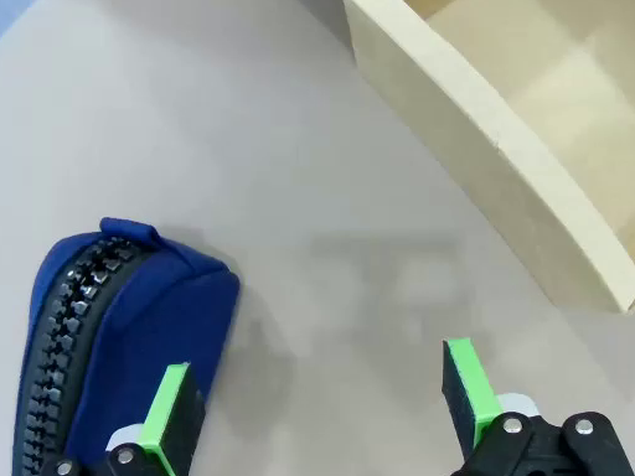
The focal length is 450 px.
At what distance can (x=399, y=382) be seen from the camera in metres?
0.24

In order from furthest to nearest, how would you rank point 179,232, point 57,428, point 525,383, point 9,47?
point 9,47
point 179,232
point 525,383
point 57,428

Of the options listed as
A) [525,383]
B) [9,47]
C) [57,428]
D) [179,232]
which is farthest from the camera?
[9,47]

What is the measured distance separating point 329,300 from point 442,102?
0.410 ft

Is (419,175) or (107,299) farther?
(419,175)

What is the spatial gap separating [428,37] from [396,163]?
0.300ft

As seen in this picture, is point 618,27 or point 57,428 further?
point 618,27

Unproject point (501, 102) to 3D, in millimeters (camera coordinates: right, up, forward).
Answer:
(73, 53, 162)

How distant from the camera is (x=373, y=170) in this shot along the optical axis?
25.3 centimetres

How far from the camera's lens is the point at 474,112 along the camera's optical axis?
166mm

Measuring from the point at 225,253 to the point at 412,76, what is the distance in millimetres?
146

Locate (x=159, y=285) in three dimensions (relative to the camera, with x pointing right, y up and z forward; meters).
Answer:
(-0.071, -0.022, 0.193)

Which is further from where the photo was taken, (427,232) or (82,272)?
(427,232)

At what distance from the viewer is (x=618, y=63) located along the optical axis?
0.767 feet

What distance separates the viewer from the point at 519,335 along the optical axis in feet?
0.77

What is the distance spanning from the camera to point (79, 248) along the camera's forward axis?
0.18 m

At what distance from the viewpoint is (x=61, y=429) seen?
164 millimetres

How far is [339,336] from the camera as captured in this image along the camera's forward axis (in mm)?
248

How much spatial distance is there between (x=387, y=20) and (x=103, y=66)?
222mm

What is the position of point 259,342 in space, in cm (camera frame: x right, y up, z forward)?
(-3.3, -6.1, 25.4)

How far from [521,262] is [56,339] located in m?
0.24

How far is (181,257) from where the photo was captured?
20.6 centimetres

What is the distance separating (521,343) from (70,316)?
0.23 m
